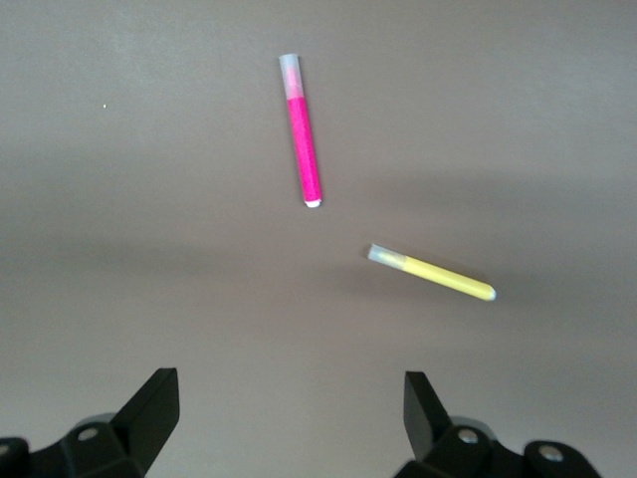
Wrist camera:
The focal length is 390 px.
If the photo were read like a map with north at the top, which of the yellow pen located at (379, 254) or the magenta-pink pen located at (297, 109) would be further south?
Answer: the yellow pen
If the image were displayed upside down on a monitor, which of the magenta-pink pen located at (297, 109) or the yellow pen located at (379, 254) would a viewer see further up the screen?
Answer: the yellow pen
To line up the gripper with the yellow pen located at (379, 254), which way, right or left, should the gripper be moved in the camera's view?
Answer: right
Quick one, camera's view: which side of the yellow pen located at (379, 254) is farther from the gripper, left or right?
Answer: right
